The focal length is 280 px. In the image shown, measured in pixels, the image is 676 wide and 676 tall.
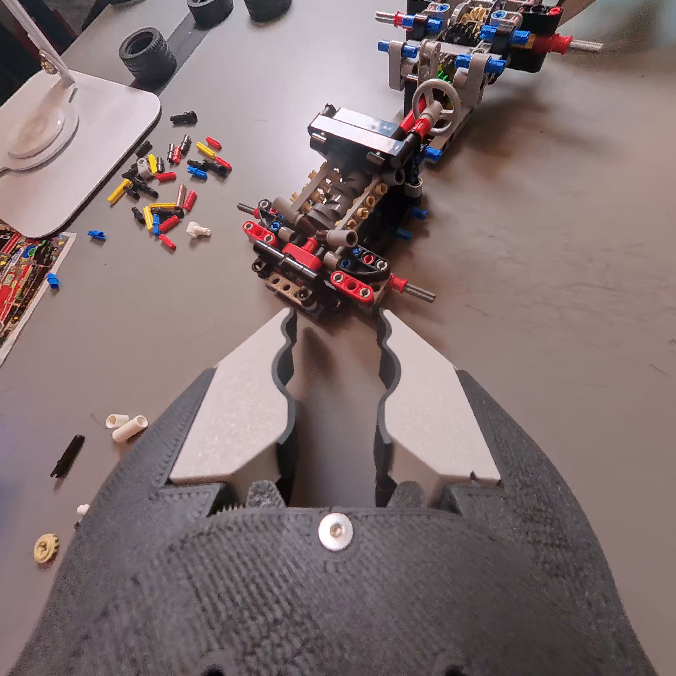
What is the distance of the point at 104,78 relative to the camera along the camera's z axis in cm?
29.4

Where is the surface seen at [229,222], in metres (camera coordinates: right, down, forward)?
(-0.076, -0.081, 0.199)

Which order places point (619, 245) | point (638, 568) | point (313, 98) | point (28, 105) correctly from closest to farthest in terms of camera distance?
point (638, 568) → point (619, 245) → point (313, 98) → point (28, 105)

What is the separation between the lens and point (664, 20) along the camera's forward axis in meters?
0.176

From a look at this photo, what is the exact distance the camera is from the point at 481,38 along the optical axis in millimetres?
153

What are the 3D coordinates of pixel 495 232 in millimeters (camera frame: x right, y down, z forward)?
(87, -58, 157)

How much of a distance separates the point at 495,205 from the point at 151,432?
0.192 meters

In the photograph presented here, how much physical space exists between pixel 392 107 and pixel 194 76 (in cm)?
19.8

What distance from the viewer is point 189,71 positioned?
26.6 centimetres

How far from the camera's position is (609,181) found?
5.99 inches

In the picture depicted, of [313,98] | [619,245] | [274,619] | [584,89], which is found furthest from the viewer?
[313,98]

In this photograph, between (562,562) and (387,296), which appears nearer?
(562,562)

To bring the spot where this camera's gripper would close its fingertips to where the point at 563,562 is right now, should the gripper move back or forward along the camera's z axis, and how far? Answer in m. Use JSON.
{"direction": "back", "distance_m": 0.103}

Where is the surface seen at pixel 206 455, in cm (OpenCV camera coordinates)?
(-3.1, 2.8, 6.7)

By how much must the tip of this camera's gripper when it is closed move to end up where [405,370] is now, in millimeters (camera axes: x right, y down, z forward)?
(22, 25, -59)

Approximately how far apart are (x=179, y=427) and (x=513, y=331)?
14.6 cm

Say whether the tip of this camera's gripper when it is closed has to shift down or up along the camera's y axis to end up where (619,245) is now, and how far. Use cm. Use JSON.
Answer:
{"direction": "up", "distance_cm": 3.2}

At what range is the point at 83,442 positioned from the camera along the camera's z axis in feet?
0.553

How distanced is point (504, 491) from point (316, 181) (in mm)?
146

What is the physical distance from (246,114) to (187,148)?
5.6 cm

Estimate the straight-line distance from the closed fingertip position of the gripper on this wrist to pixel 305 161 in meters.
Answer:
0.124

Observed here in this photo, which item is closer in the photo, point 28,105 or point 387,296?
point 387,296

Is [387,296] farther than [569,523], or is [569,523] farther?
[387,296]

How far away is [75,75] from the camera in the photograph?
0.983 ft

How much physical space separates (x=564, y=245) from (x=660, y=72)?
130 mm

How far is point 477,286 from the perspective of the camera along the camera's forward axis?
15.0 cm

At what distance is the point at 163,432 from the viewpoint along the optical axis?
0.237ft
